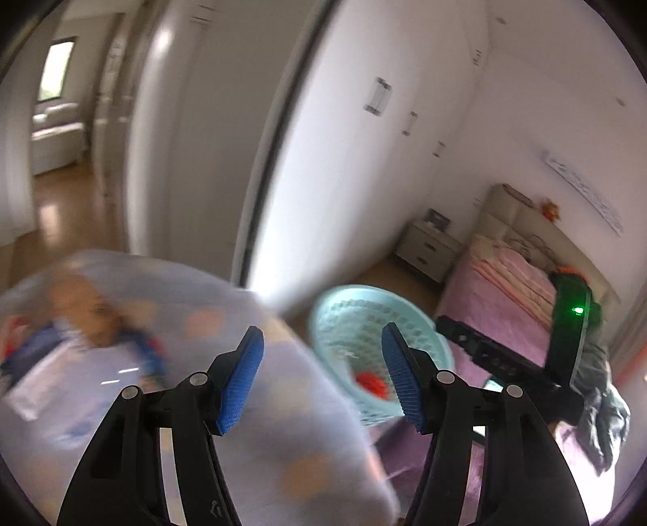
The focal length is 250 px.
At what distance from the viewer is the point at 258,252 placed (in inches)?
25.09

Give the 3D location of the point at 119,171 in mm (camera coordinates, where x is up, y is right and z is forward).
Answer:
(375, -796, 674)

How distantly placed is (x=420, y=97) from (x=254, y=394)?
119.0cm

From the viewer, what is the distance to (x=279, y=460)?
173 millimetres

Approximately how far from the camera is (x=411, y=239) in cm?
200.6

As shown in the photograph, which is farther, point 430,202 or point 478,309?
point 430,202

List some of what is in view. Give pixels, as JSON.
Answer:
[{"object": "red scrap", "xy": [370, 384]}]

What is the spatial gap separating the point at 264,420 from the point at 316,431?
2.05 inches

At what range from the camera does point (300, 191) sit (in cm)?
63.7

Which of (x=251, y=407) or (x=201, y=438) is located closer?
(x=201, y=438)

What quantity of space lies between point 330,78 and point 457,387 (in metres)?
0.591

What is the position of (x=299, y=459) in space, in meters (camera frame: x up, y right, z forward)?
(-0.177, -0.023, 0.179)

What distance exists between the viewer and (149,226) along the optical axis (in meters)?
0.860

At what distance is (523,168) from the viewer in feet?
4.874

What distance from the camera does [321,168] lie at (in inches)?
25.52

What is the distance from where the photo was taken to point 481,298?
42.38 inches

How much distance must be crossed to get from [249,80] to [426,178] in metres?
1.603

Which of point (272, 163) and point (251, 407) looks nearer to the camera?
point (251, 407)
